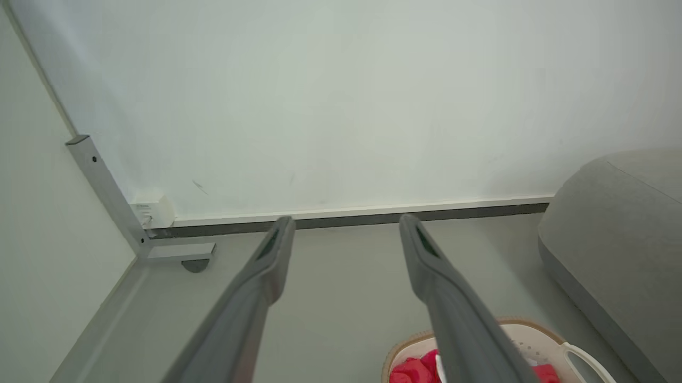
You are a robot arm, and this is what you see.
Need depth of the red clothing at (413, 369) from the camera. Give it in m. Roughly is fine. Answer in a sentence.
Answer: The distance from the camera to the red clothing at (413, 369) is 0.38 meters.
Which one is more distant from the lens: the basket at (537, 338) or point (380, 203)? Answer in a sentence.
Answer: From the camera's viewpoint, the farther of the basket at (537, 338) and point (380, 203) is point (380, 203).
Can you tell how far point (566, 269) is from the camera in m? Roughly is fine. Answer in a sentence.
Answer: From the lens, point (566, 269) is about 0.55 meters away.
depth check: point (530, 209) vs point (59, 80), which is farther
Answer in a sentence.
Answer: In this photo, of point (530, 209) and point (59, 80), the more distant one is point (530, 209).
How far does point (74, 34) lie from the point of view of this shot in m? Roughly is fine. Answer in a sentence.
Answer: Point (74, 34) appears at a camera distance of 0.50 meters.
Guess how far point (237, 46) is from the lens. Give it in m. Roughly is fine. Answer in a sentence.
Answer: The camera's distance to point (237, 46) comes out to 0.54 meters.
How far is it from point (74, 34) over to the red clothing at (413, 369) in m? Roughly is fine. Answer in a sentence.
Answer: The real-world distance between point (74, 34) and the red clothing at (413, 369) is approximately 0.91 meters.
